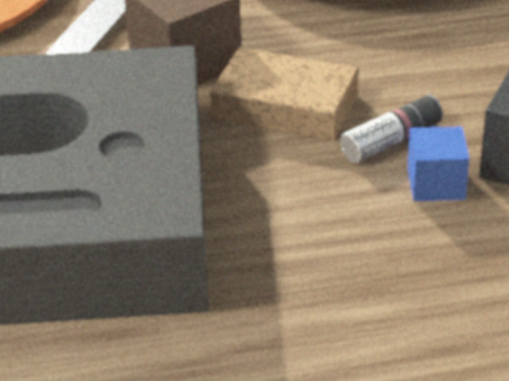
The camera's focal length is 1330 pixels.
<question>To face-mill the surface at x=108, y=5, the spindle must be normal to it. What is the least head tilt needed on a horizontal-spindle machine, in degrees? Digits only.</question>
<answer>90</answer>
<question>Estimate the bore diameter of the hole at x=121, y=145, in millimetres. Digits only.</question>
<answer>19</answer>
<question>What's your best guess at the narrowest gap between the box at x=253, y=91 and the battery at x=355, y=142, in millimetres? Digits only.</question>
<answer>8</answer>
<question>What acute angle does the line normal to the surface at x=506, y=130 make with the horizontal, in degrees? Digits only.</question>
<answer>0</answer>
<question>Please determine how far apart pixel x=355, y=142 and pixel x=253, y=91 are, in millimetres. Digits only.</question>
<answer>58</answer>
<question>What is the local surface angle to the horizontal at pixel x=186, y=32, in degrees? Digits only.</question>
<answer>90</answer>
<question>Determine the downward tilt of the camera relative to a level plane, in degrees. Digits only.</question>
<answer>39</answer>
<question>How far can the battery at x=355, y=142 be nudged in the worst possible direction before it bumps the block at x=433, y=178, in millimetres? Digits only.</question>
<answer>13</answer>
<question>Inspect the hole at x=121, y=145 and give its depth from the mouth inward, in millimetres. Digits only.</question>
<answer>4</answer>
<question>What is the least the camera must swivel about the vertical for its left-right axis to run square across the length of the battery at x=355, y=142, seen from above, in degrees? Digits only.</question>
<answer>56</answer>
